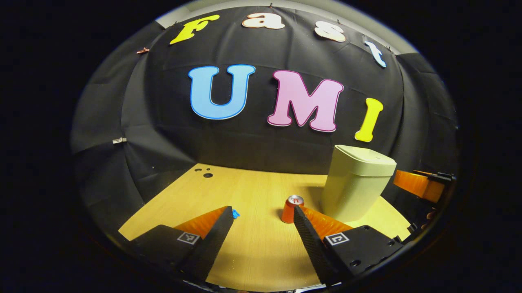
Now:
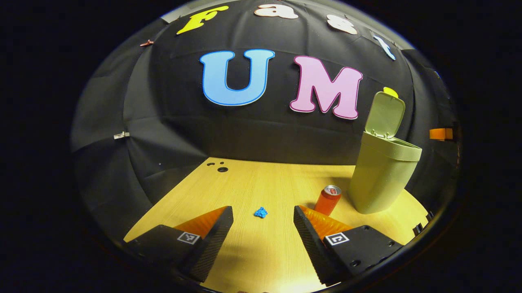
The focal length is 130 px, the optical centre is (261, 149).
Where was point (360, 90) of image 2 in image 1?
[340, 102]
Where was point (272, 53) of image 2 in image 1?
[253, 69]
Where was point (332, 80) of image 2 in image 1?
[309, 94]
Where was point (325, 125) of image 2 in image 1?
[302, 137]
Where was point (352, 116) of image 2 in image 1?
[329, 129]
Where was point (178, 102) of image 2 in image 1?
[170, 113]
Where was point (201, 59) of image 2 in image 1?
[189, 74]
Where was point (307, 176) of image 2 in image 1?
[284, 184]
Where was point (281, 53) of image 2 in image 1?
[261, 68]
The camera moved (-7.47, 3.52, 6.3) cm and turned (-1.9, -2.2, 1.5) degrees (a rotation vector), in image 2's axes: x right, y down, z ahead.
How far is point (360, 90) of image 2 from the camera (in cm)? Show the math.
Same point in image 1: (340, 102)
Lens distortion: too large to triangulate
Depth by eye ~ 42.4 cm
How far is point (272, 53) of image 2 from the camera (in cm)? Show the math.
Same point in image 1: (253, 69)
Lens distortion: too large to triangulate
Depth by eye ~ 41.2 cm
